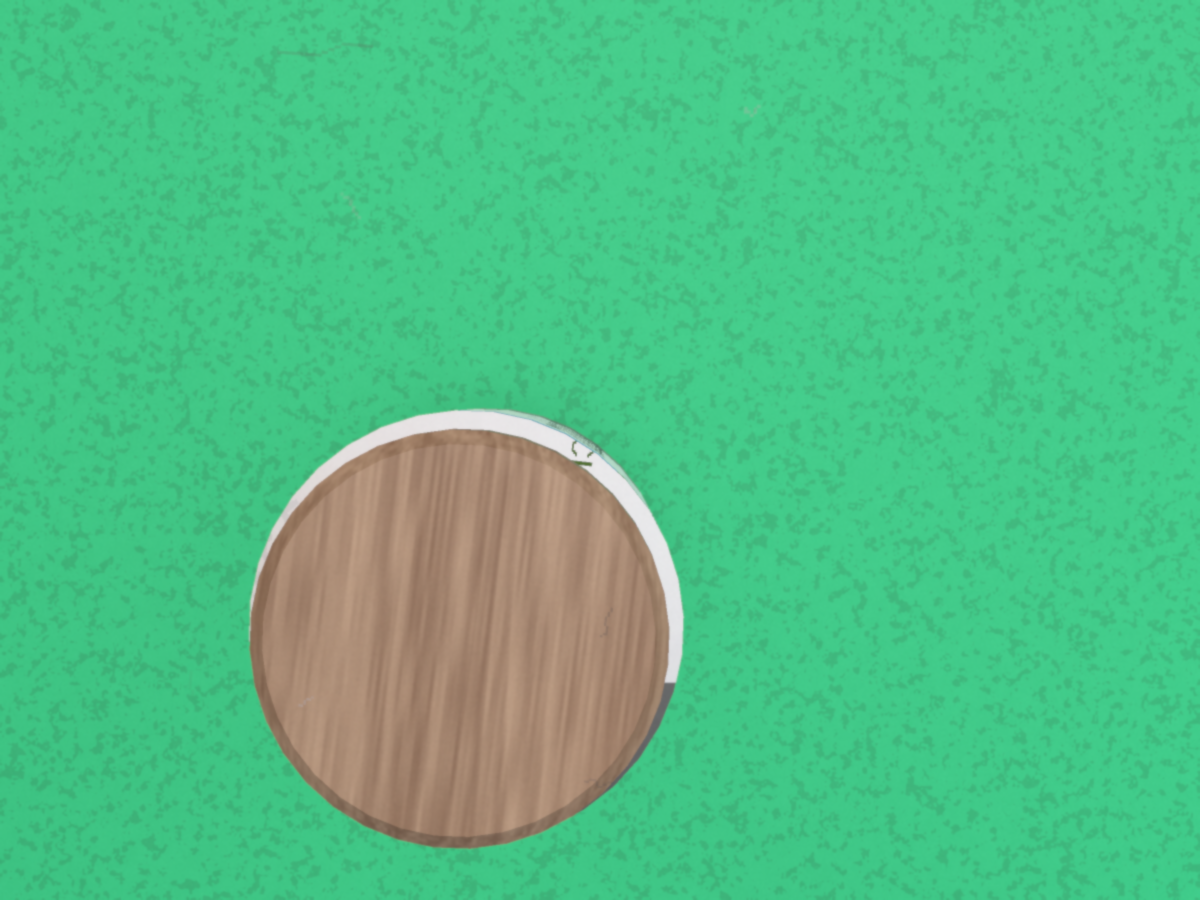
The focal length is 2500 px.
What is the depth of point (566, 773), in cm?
34.4
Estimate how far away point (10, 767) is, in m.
0.46
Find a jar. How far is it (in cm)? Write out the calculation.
Position in the image: (465, 627)
Endpoints: (436, 413), (495, 844)
Apparent size = sqrt((495 - 436)^2 + (844 - 413)^2) = 435 px
Physical size: about 6.3 cm
Depth = focal length * physical size / apparent size = 2500 * 6.3 / 435 = 36.2 cm
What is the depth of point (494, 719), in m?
0.34
